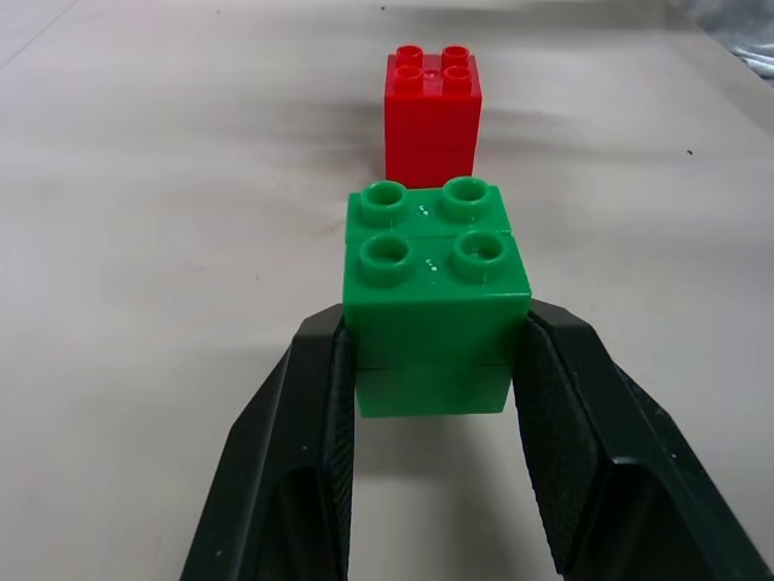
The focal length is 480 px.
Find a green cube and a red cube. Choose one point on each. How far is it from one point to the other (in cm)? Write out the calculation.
Green cube: at (434, 291), depth ~ 8.1 cm
Red cube: at (432, 111), depth ~ 15.6 cm
Gap in the image plane ~ 5.9 cm
Depth gap = 15.6 - 8.1 = 7.5 cm
Straight-line distance = sqrt(gap in the image plane**2 + depth gap**2) = sqrt(5.9**2 + 7.5**2) = 9.5 cm
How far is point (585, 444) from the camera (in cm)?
6.1
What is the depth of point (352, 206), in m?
0.104
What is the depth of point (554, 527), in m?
0.072
